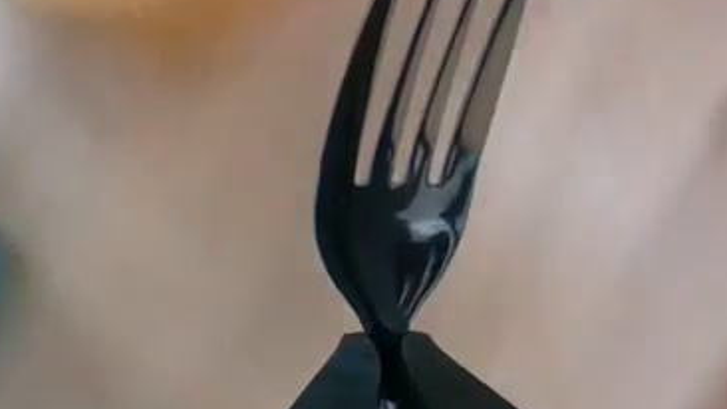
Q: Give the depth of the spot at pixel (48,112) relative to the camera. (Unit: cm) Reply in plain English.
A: Looking through the camera, the spot at pixel (48,112) is about 20.7cm away.
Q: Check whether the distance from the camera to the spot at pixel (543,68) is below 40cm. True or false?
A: True.
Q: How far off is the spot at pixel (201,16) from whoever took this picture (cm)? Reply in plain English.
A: The z-distance from the camera to the spot at pixel (201,16) is 20.8cm.
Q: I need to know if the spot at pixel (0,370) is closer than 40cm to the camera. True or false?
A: True.
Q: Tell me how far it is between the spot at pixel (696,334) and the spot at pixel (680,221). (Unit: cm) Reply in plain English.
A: From the spot at pixel (696,334) to the spot at pixel (680,221) it is 3.4cm.
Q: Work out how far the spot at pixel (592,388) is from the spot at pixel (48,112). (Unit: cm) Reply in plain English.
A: The spot at pixel (48,112) lies at a distance from the spot at pixel (592,388) of about 19.1cm.
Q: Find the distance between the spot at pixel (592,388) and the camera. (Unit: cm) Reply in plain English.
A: In camera coordinates, the spot at pixel (592,388) has a depth of 19.2cm.
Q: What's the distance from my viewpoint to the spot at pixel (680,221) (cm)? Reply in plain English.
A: The estimated depth of the spot at pixel (680,221) from the camera is 19.9cm.
